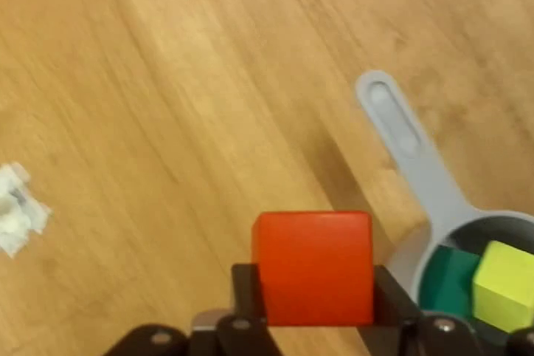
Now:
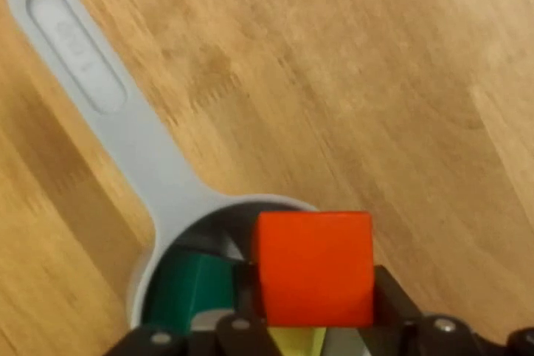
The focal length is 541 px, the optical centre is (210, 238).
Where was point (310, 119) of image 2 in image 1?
[526, 153]
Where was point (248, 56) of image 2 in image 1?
[481, 109]
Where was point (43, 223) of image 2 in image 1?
hidden
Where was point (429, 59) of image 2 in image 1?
out of view
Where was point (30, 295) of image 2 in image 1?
hidden
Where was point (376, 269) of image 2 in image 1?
on the gripper
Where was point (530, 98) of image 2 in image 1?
out of view
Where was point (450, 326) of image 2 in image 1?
on the gripper
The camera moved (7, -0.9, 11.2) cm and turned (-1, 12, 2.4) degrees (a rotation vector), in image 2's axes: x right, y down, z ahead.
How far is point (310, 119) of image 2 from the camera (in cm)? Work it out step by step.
In image 1: (526, 153)
Lens distortion: small
With the camera's turn undone = (526, 153) rotated by (1, -12, -2.4) degrees = (386, 142)
Disparity in x = 386 - 310 = 76 px
Pixels from centre = 386 - 210 = 176 px
Depth = (focal length × move right - pixels from centre × move ahead) / disparity = (541 × 7 - 176 × 11.2) / 76 = (3787 - 1971.2) / 76 = 1815.8 / 76 = 23.9 cm
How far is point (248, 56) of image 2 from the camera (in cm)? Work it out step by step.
In image 1: (481, 109)
Lens distortion: small
With the camera's turn undone = (481, 109) rotated by (1, -12, -2.4) degrees = (347, 101)
Disparity in x = 347 - 248 = 99 px
Pixels from centre = 347 - 210 = 137 px
Depth = (focal length × move right - pixels from centre × move ahead) / disparity = (541 × 7 - 137 × 11.2) / 99 = (3787 - 1534.4) / 99 = 2252.6 / 99 = 22.8 cm
